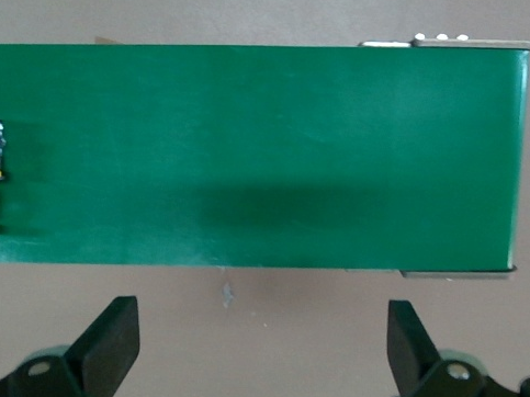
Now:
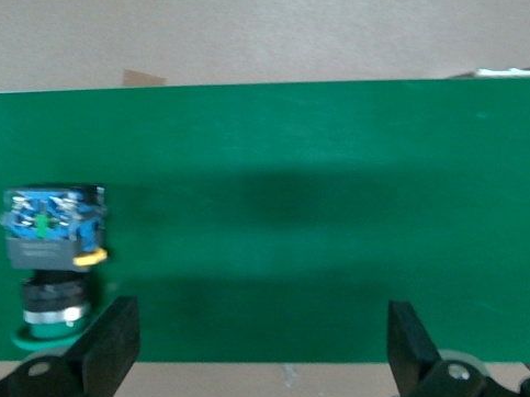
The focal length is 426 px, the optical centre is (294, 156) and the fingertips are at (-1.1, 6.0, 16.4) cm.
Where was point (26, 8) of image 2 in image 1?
out of view
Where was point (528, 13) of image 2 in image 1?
[423, 3]
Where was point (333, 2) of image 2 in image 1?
out of view
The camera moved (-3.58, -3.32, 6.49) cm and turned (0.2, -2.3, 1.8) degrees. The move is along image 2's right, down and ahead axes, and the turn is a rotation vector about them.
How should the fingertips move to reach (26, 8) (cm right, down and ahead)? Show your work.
In image 1: out of view, so can't triangulate
Estimated depth ≈ 28.1 cm
Right of the camera ≈ -17.9 cm
Down from the camera ≈ -9.9 cm
From the fingertips = (right, down, depth) − fingertips = (-17.9, -9.9, 28.1) − (-1.1, 6.0, 16.4) = (-16.8, -15.9, 11.7) cm
Would the fingertips close on that exact spot? no
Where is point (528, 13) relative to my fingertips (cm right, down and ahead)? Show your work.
In image 1: (423, 3)
Lens distortion: small
Without the rotation = (423, 3) rotated by (-0.2, 2.3, -1.8) degrees = (437, -2)
Parallax in x = 437 − 528 = -91 px
Pixels from centre = 437 − 294 = 143 px
Depth = (focal length × move right − pixels from centre × move ahead) / parallax = (426 × (-3.58) − 143 × 6.49) / (-91) = (-1525.08 − 928.07) / (-91) = -2453.15 / (-91) = 27.0 cm
Right of the camera ≈ 15.0 cm
Down from the camera ≈ -9.2 cm
From the fingertips = (right, down, depth) − fingertips = (15.0, -9.2, 27.0) − (-1.1, 6.0, 16.4) = (16.1, -15.2, 10.6) cm
Would the fingertips close on that exact spot? no
